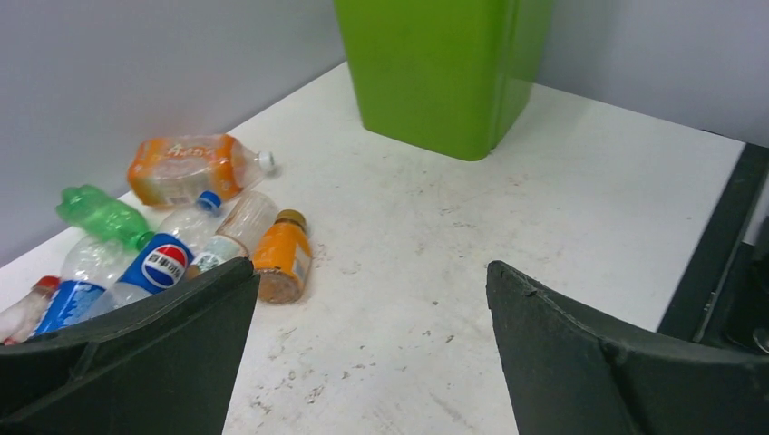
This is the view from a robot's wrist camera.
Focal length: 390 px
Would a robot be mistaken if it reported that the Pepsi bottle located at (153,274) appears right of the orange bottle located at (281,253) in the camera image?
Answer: yes
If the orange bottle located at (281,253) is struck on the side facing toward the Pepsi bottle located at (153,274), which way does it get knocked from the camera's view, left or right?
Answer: right
